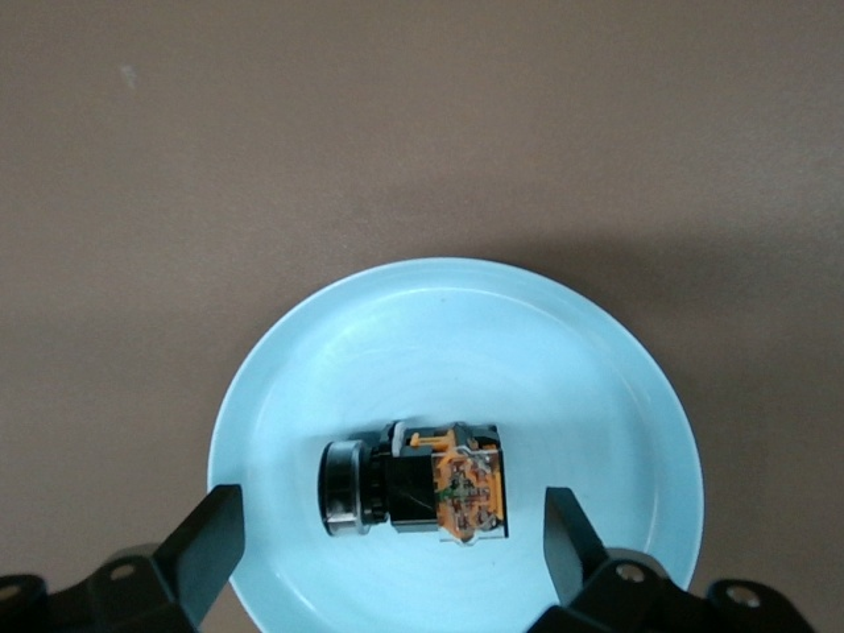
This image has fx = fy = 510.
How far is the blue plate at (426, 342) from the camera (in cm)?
18.9
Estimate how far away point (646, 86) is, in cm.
18.4
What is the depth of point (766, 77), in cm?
18.0
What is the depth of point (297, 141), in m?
0.20
